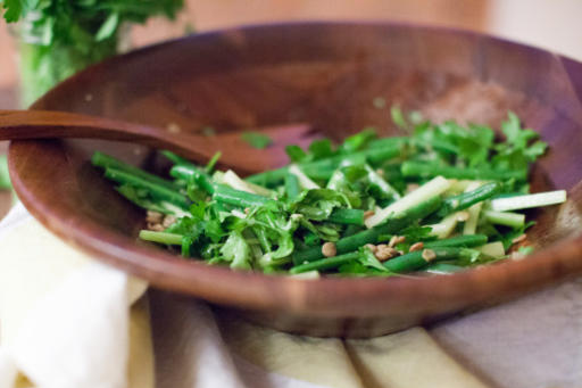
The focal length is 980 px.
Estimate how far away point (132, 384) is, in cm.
40.0
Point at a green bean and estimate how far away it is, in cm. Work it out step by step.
Position in the image: (373, 231)
Endpoints: (293, 263), (441, 203)
Size in pixels = √((441 − 293)² + (263 − 203)²) = 160 px
Actual size ≈ 7.6 cm
Depth = focal length × actual size / size in pixels = 980 × 7.6 / 160 = 46.5 cm
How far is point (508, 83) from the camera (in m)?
0.557
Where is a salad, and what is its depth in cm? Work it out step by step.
Position in the image: (351, 201)
Endpoints: (123, 195), (563, 191)
Size in pixels = √((563 − 123)² + (195 − 191)²) = 440 px
Actual size ≈ 21.8 cm
Depth = focal length × actual size / size in pixels = 980 × 21.8 / 440 = 48.6 cm
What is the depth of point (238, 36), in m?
0.597
